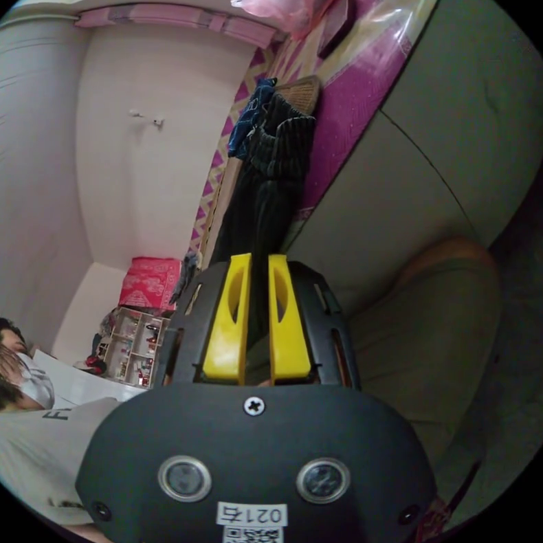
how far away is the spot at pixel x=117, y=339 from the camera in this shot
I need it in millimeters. 2844 mm
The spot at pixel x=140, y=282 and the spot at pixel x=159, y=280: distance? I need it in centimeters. 39 cm
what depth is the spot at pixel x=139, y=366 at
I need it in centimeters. 285 cm
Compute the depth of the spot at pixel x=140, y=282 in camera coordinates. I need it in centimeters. 331 cm
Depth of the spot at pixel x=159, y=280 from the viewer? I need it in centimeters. 348 cm
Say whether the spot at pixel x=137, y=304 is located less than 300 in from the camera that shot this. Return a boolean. True
